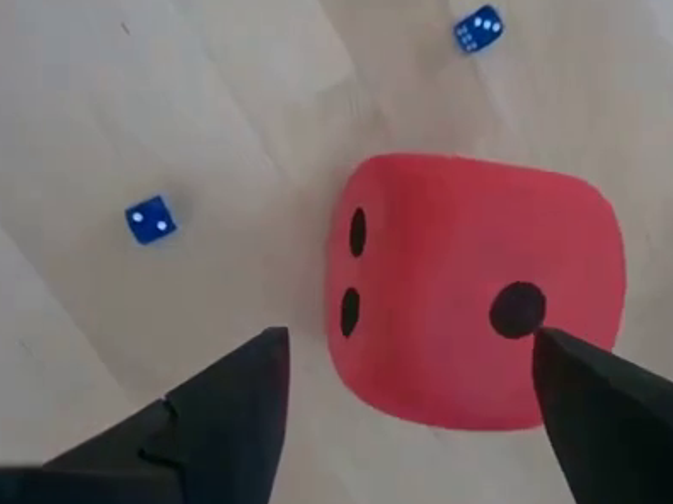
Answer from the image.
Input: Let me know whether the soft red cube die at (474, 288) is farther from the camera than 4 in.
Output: yes
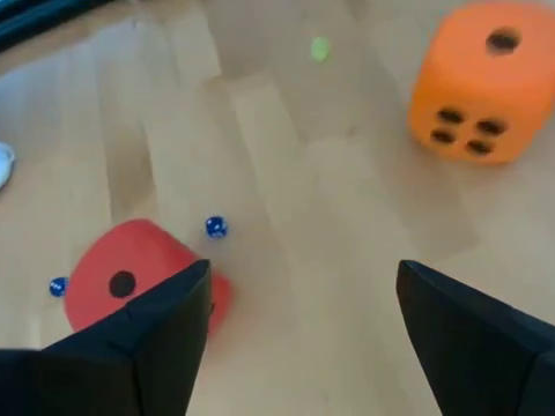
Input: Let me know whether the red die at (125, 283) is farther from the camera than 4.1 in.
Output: yes
